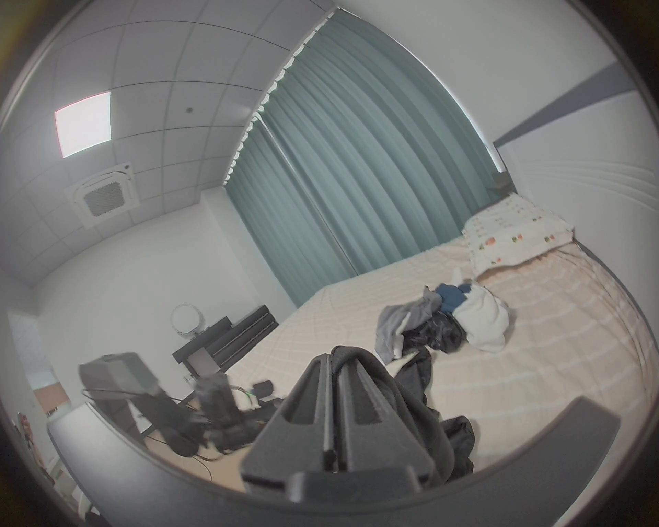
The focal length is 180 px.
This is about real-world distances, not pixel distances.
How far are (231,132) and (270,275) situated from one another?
2.42 m

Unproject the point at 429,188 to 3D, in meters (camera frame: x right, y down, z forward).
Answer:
(0.855, -0.631, 1.324)

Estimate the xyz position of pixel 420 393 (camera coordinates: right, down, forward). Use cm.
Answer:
(20.8, 29.6, 32.1)

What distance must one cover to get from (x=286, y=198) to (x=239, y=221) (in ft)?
4.43

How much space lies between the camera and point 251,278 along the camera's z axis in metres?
2.92

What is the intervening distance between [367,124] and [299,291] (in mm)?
2559

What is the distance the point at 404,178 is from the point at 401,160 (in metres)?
0.15

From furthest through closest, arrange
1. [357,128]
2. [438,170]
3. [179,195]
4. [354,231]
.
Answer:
[179,195] → [354,231] → [357,128] → [438,170]

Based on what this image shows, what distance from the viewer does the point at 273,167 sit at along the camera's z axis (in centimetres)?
214.2

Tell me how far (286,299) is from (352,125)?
2.85 meters

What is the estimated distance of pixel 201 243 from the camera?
2.81 m

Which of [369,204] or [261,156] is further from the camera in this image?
[261,156]

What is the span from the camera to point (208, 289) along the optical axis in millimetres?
2679

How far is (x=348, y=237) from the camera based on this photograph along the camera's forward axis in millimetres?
2001

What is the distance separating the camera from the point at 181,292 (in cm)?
237.5

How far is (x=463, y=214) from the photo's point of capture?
4.090 feet

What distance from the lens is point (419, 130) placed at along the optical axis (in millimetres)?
1149

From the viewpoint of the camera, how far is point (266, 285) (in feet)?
10.03

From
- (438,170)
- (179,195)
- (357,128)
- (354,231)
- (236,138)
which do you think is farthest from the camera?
(179,195)

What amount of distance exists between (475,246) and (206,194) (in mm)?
3772

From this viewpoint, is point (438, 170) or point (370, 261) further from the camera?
point (370, 261)

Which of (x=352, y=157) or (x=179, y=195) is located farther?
(x=179, y=195)

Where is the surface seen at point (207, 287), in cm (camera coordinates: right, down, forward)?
(-208.1, 41.8, 267.0)
